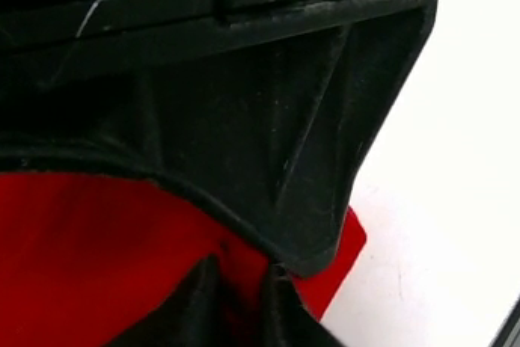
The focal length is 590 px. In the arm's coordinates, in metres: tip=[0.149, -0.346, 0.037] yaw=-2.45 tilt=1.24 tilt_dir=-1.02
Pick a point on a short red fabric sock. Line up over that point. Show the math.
Short red fabric sock: at (38, 266)
Going straight down, the gripper lands at: (242, 276)
Offset right in the picture ≈ -0.049 m
Offset up in the picture ≈ 0.003 m
Picture right, in the arm's axes = (cos(yaw), sin(yaw)) = (cos(-2.45), sin(-2.45)) = (-0.770, -0.638)
Picture up, in the arm's axes = (-sin(yaw), cos(yaw)) = (0.638, -0.770)
Move = offset right * picture right + offset up * picture up = -0.049 * (-0.770, -0.638) + 0.003 * (0.638, -0.770) = (0.040, 0.029) m
Target = tip + move = (0.149, -0.346) + (0.040, 0.029) = (0.189, -0.317) m
Length of the move = sqrt(0.040^2 + 0.029^2) = 0.049 m
Lined up before moving (within 0.02 m)? 0.049 >= 0.02, so no
